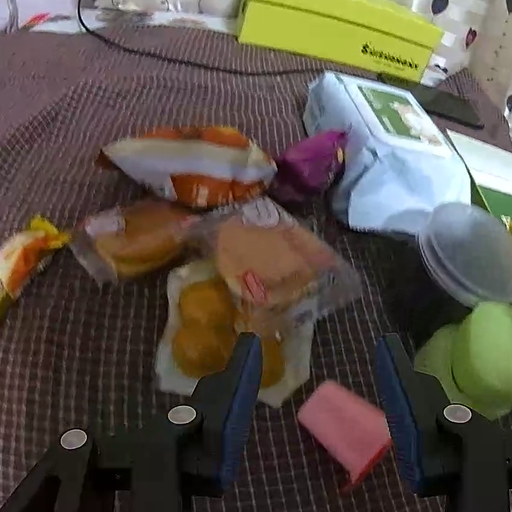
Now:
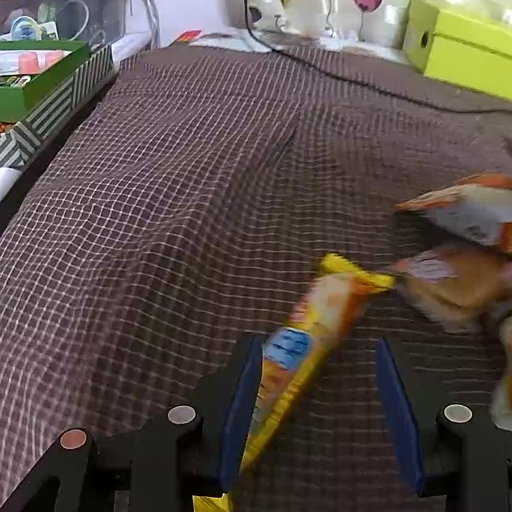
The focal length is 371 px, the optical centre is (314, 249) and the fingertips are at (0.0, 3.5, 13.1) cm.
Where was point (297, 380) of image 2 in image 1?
out of view
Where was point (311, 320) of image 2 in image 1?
out of view
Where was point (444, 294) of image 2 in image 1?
[106, 247]
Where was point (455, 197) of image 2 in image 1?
[112, 151]
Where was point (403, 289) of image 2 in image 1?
[78, 244]
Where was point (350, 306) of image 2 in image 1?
[22, 258]
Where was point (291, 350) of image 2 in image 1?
out of view
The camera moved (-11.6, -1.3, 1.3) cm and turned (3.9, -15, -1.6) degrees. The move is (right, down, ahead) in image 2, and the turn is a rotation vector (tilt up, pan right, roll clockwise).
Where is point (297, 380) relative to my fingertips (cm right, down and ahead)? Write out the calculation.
In image 1: out of view, so can't triangulate
Depth by eye ≈ 13.4 cm
Right of the camera ≈ -0.7 cm
Down from the camera ≈ 4.9 cm
From the fingertips = (right, down, depth) - fingertips = (-0.7, 4.9, 13.4) - (0.0, 3.5, 13.1) = (-0.7, 1.4, 0.3) cm
Between the fingers? maybe
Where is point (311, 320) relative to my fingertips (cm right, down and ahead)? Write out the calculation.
In image 1: out of view, so can't triangulate
Depth by eye ≈ 14.9 cm
Right of the camera = (x - centre x) * depth / focal length = (311 - 314) * 14.9 / 371 = -0.1 cm
Down from the camera = (y - centre y) * depth / focal length = (320 - 249) * 14.9 / 371 = 2.9 cm
From the fingertips = (right, down, depth) - fingertips = (-0.1, 2.9, 14.9) - (0.0, 3.5, 13.1) = (-0.1, -0.6, 1.8) cm
Between the fingers? no
